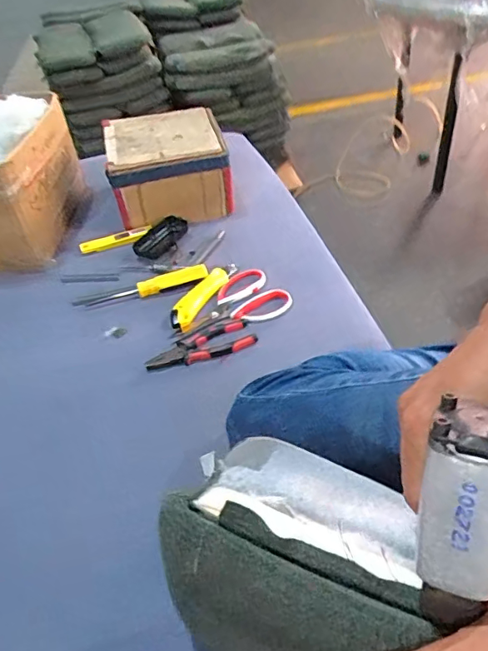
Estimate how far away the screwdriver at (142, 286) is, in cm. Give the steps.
Opposite edges: (75, 306), (206, 267)
True size parallel to the image plane ≈ 21.7 cm
Apparent size = √((206 − 75)² + (306 − 267)²) = 137 px
Focal length ≈ 510 px
Distance from the camera = focal length × true size ÷ apparent size = 510 × 21.7 ÷ 137 = 80.8 cm
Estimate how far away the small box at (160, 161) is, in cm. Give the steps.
Opposite edges: (106, 178), (230, 161)
True size parallel to the image plane ≈ 23.9 cm
Apparent size = √((230 − 106)² + (178 − 161)²) = 125 px
Distance from the camera = focal length × true size ÷ apparent size = 510 × 23.9 ÷ 125 = 97.5 cm
